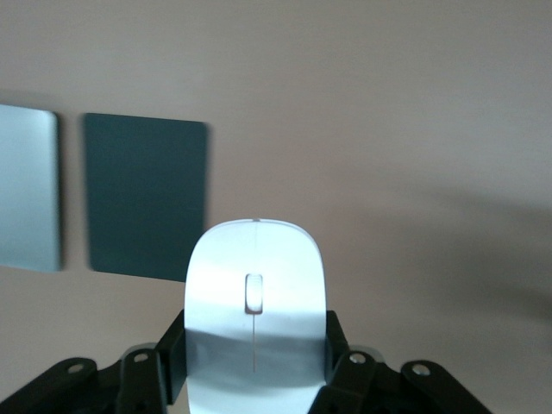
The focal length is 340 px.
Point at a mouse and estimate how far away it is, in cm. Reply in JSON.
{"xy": [255, 289], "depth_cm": 13.1}
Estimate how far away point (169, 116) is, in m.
0.396
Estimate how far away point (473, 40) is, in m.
0.357
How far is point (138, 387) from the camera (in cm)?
9.1
